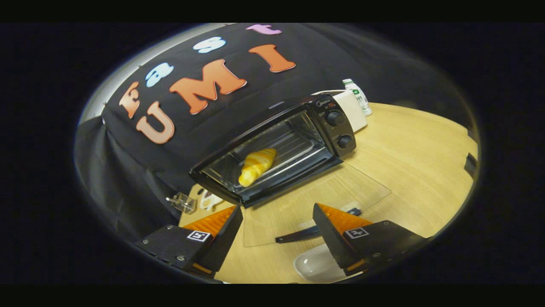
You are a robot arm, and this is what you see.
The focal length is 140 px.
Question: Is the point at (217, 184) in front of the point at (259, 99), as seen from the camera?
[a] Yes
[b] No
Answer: [a] Yes

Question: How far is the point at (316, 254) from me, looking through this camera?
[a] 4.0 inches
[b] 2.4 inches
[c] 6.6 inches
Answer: [c] 6.6 inches

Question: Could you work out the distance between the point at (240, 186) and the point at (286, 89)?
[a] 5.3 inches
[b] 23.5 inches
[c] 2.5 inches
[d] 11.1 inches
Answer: [b] 23.5 inches

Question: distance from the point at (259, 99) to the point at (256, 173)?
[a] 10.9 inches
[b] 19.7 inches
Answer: [b] 19.7 inches

